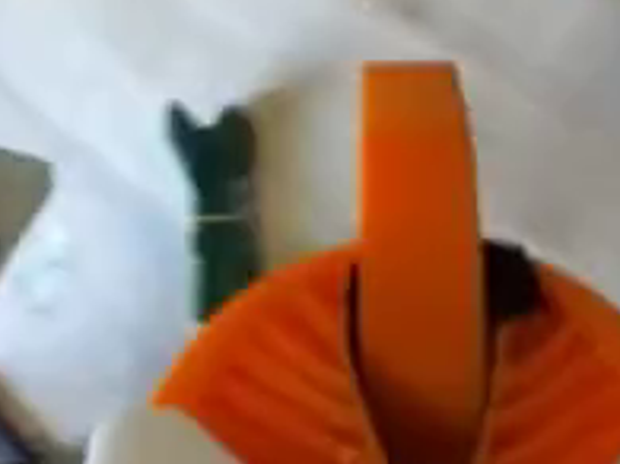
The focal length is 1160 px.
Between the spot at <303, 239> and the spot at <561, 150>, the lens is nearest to the spot at <561, 150>.
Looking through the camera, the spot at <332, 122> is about fifty-one centimetres away.
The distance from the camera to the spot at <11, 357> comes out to sixty-three centimetres.
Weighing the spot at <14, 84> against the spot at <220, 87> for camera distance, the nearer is the spot at <220, 87>.
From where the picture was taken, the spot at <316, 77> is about fifty-two centimetres away.
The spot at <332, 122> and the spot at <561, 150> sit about twelve centimetres from each other.
